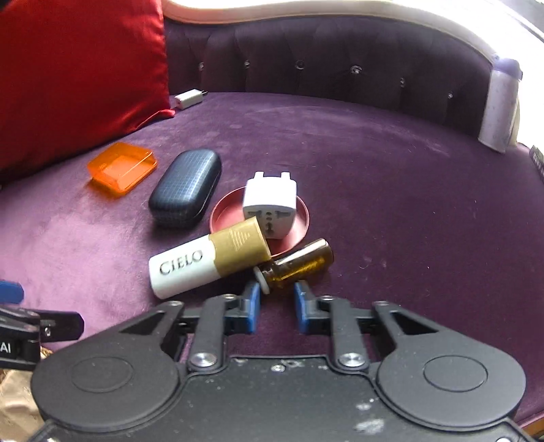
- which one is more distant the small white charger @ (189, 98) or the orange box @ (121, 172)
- The small white charger is deeper.
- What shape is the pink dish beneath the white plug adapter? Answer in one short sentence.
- The pink dish is round.
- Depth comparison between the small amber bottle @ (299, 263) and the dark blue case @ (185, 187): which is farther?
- That would be the dark blue case.
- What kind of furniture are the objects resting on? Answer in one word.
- Sofa
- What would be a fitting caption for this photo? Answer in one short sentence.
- A robot gripper faces a handful of small items on purple upholstery.
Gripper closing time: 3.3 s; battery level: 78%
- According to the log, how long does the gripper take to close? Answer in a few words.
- 3.3 s
